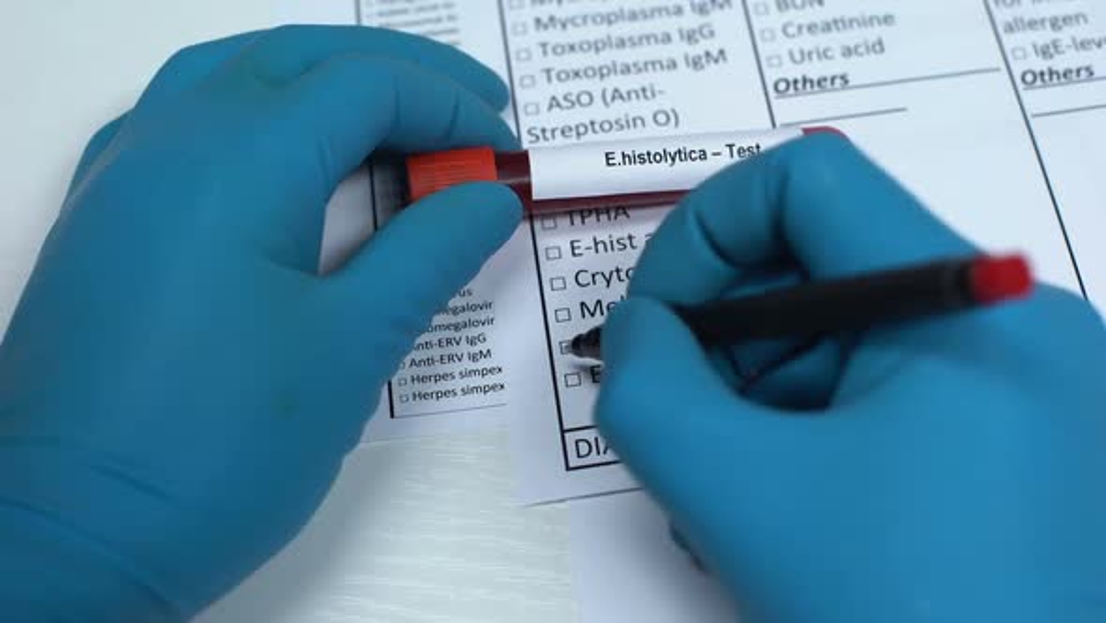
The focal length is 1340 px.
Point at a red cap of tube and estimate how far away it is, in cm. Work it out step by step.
Location: (448, 169)
Endpoints: (407, 179), (493, 160)
Size in the image = sqrt((493 - 407)^2 + (179 - 160)^2) = 88 px
Actual size: about 2.6 cm
Depth = focal length * actual size / size in the image = 1340 * 2.6 / 88 = 39.6 cm
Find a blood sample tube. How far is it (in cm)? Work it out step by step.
Location: (595, 167)
Endpoints: (407, 182), (835, 130)
Size in the image = sqrt((835 - 407)^2 + (182 - 130)^2) = 431 px
Actual size: about 12.8 cm
Depth = focal length * actual size / size in the image = 1340 * 12.8 / 431 = 39.8 cm
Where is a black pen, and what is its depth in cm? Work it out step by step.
Location: (848, 301)
Endpoints: (570, 346), (1028, 274)
Size in the image = sqrt((1028 - 570)^2 + (346 - 274)^2) = 464 px
Actual size: about 10.4 cm
Depth = focal length * actual size / size in the image = 1340 * 10.4 / 464 = 30.0 cm
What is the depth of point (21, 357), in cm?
34.1
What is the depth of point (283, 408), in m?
0.338
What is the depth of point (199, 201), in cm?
34.7
